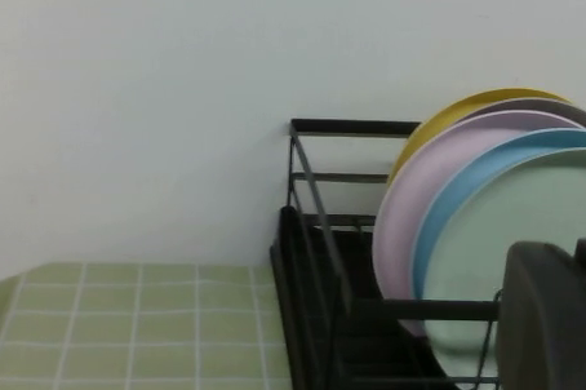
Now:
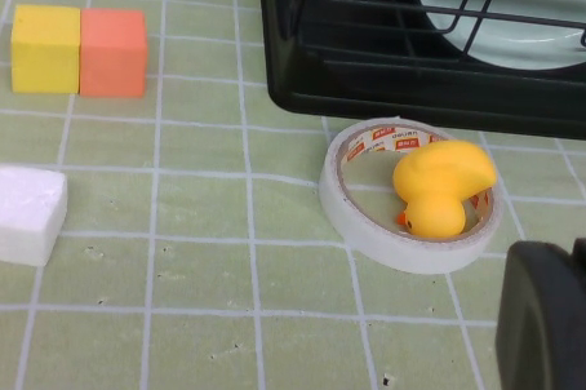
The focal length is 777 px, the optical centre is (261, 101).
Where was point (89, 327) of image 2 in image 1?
out of view
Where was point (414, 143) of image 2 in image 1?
out of view
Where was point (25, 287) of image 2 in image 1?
out of view
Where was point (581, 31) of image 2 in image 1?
out of view
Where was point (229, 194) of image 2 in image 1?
out of view
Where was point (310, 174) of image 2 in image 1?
out of view
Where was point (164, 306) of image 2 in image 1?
out of view
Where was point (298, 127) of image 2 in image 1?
out of view
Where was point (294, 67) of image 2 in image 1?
out of view
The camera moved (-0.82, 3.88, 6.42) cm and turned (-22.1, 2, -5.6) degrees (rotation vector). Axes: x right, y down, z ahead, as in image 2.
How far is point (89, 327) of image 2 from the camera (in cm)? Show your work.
Same point in image 1: out of view, so can't triangulate
Estimated depth ~ 34.2 cm
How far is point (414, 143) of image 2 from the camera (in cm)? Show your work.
Same point in image 1: out of view, so can't triangulate
Estimated depth ~ 45.9 cm
